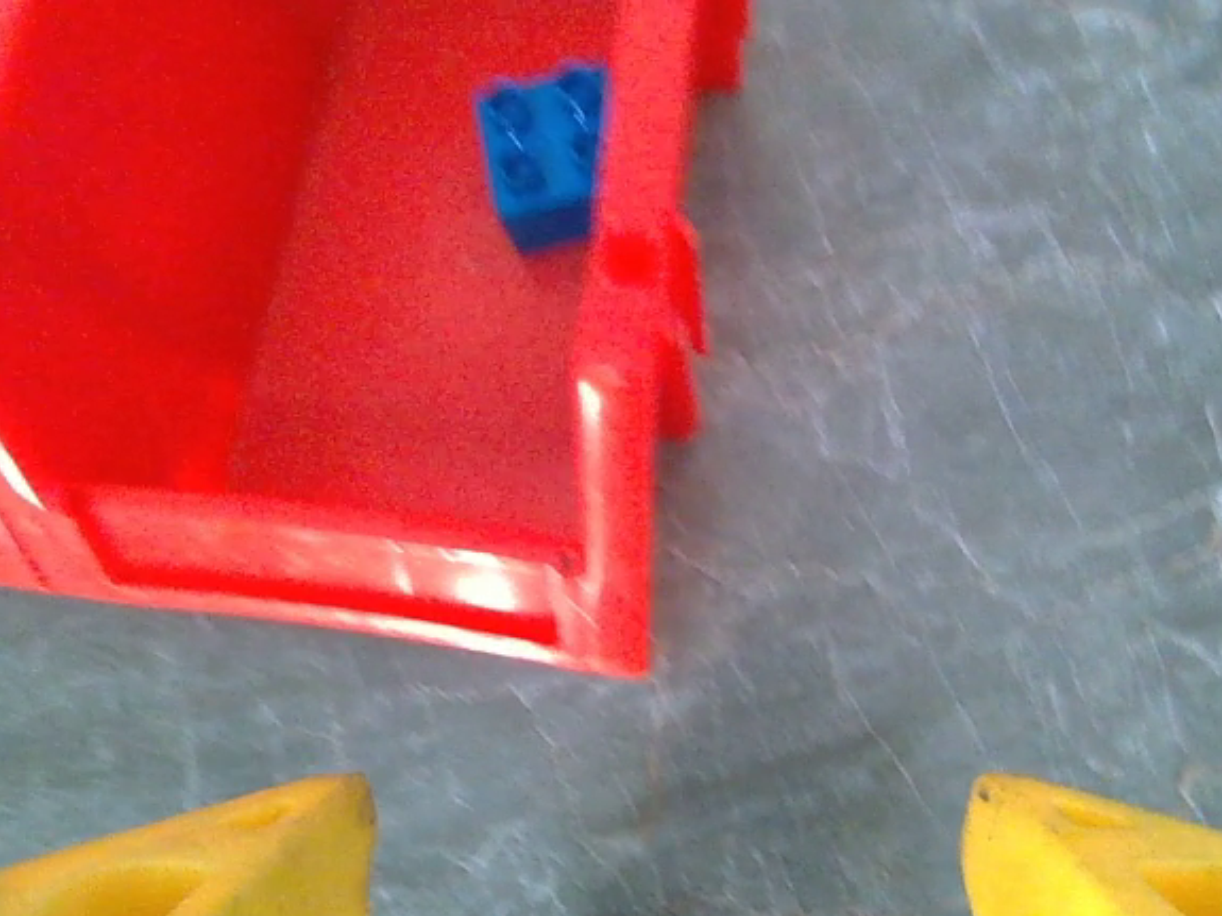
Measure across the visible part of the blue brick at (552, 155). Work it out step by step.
Physical size ≈ 3.5 cm
Edges: (537, 80), (569, 239)
Apparent size = √((569 - 537)² + (239 - 80)²) = 162 px
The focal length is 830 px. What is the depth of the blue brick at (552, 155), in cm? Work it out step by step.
Distance = focal length × physical size / apparent size = 830 × 3.5 / 162 = 17.9 cm
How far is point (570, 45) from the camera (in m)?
0.210
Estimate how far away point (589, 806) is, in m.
0.176
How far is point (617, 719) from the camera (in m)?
0.179
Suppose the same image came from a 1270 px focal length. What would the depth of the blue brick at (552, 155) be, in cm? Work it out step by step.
Distance = focal length × physical size / apparent size = 1270 × 3.5 / 162 = 27.4 cm
